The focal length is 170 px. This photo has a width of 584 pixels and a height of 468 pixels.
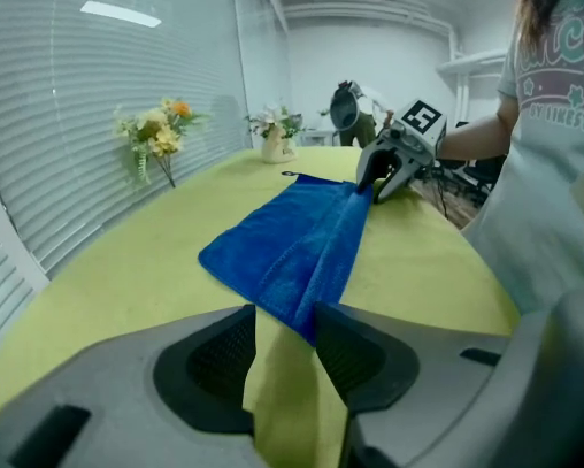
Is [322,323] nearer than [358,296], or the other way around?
[322,323]

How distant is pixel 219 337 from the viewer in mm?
64

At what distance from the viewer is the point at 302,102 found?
2382 mm

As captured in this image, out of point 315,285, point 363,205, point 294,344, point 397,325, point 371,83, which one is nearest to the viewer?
point 397,325

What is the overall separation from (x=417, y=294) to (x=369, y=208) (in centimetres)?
15.9

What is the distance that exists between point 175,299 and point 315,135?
269.3 cm

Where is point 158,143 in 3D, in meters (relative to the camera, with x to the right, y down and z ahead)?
(-0.294, -0.197, 0.289)

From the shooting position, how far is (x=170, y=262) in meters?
0.18

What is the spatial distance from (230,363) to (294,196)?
0.27m

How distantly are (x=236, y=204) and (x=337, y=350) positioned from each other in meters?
0.28

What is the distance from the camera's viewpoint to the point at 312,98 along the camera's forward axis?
2.33 m

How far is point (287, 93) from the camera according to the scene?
2012 mm

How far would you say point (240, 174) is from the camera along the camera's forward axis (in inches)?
18.09

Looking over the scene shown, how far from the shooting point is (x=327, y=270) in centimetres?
15.8

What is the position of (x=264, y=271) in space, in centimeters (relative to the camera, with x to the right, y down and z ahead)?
(-2.6, 3.8, 17.0)

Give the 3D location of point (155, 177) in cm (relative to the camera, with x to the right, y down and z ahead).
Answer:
(-36.0, -14.5, 36.8)

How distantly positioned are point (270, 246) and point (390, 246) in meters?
0.14

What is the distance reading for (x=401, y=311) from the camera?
130 millimetres

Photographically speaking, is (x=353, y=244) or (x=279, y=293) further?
(x=353, y=244)

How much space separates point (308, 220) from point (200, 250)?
0.15m

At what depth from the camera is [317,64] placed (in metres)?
2.03

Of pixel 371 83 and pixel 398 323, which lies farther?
pixel 371 83

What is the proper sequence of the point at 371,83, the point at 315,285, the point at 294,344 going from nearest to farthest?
1. the point at 294,344
2. the point at 315,285
3. the point at 371,83
